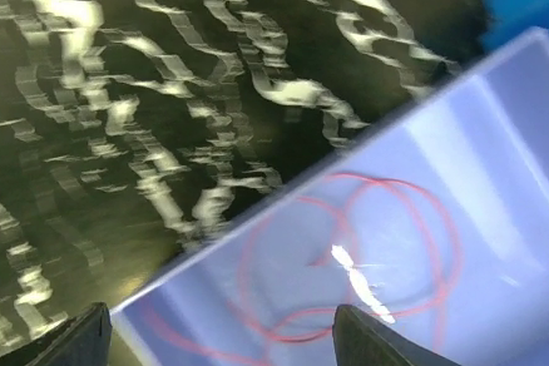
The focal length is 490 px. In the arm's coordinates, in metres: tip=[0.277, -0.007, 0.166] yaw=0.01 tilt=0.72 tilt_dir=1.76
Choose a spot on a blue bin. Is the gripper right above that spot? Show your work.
Blue bin: pixel (510, 152)
Where the gripper would land: (264, 243)
Gap right in the picture ≈ 0.136 m
Gap up in the picture ≈ 0.052 m
Picture right, in the arm's axes = (cos(yaw), sin(yaw)) = (cos(0.01), sin(0.01)) = (1.000, 0.010)
Picture up, in the arm's axes = (-sin(yaw), cos(yaw)) = (-0.010, 1.000)
Move = gap right × picture right + gap up × picture up = 0.136 × (1.000, 0.010) + 0.052 × (-0.010, 1.000) = (0.135, 0.053) m
Target = tip + move = (0.277, -0.007) + (0.135, 0.053) = (0.412, 0.046) m
Distance to move = √(0.135² + 0.053²) = 0.145 m
Lined up (within 0.02 m)? 0.145 ≥ 0.02, so no
